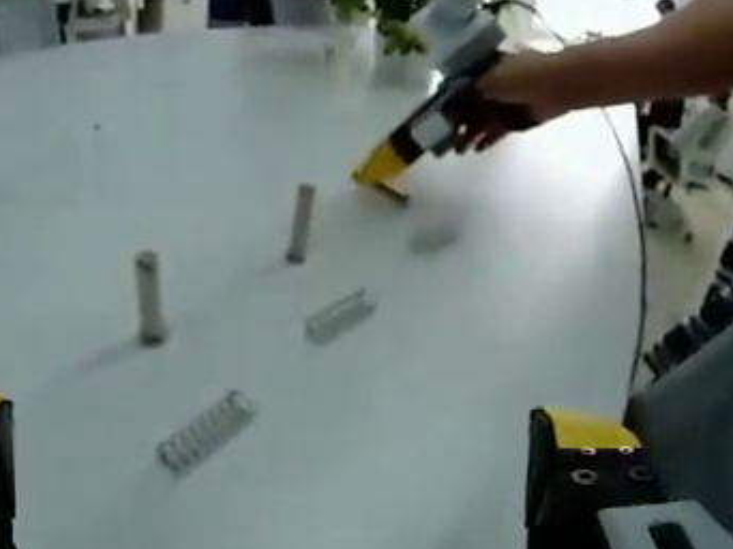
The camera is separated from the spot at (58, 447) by 16.8 cm.
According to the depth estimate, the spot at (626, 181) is 65.5 cm from the camera.
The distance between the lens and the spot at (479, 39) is 32.6 cm.
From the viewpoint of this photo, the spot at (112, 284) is 26.4 cm away.
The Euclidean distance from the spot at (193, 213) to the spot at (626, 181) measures 66.0 cm.
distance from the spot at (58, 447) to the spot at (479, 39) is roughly 39.4 cm
